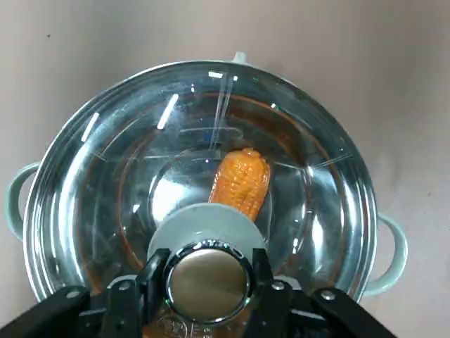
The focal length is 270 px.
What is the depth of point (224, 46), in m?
0.309
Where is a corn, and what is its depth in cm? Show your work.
Position in the image: (240, 181)
Edges: (217, 169), (268, 191)
Size in pixels = √((268 − 217)² + (191 − 169)²) = 56 px
Real size ≈ 5.0 cm
Depth = focal length × real size ÷ size in pixels = 270 × 5.0 ÷ 56 = 24.1 cm
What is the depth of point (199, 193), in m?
0.265
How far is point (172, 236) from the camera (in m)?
0.149
